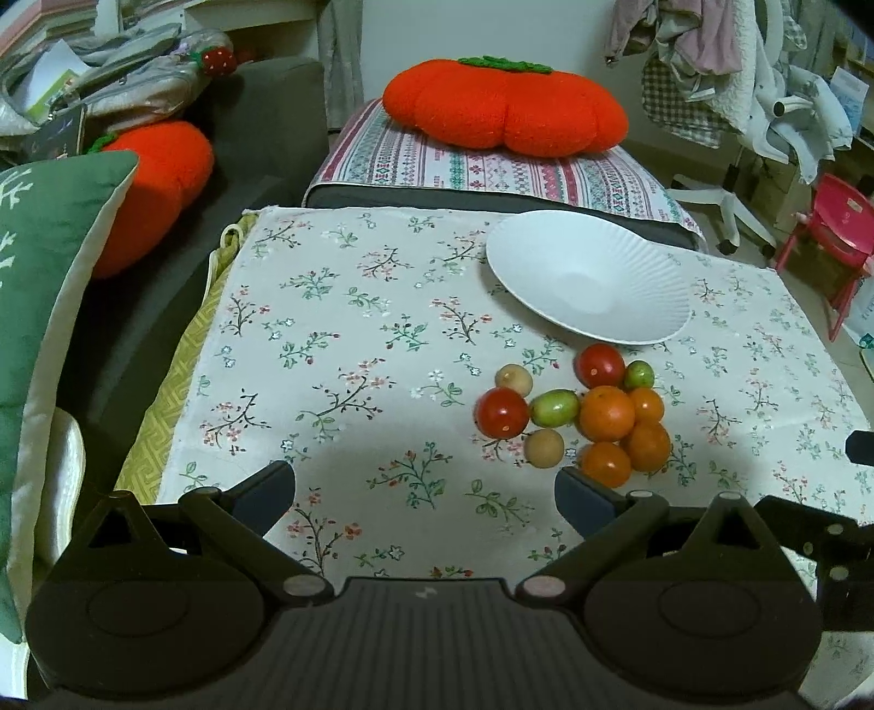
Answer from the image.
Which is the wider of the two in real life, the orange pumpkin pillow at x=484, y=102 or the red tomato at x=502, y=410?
The orange pumpkin pillow
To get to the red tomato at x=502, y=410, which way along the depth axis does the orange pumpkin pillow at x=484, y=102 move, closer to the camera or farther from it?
Closer
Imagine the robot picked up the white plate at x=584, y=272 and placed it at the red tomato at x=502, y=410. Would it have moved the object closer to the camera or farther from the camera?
Closer
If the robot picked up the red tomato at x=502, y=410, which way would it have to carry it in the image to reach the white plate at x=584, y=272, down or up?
Up
